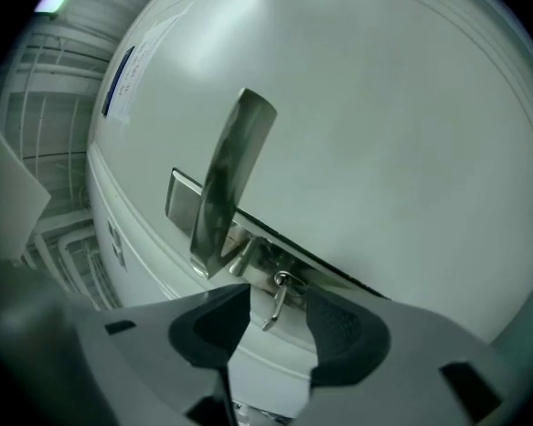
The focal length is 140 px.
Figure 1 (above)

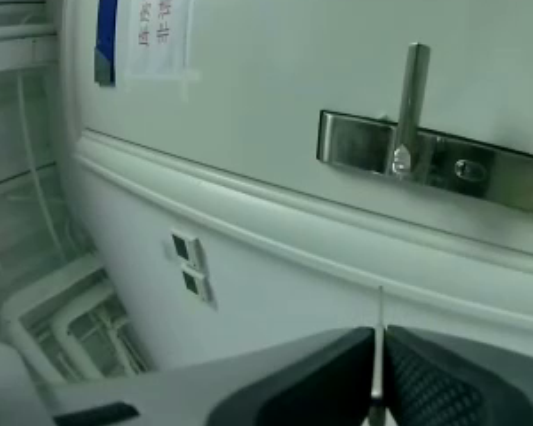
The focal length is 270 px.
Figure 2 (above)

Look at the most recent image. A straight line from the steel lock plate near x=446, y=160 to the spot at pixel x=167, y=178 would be 54.3 centimetres long.
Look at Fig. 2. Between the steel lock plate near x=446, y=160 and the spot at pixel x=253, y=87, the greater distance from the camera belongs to the spot at pixel x=253, y=87.
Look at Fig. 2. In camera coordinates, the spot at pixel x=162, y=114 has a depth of 56.1 centimetres.
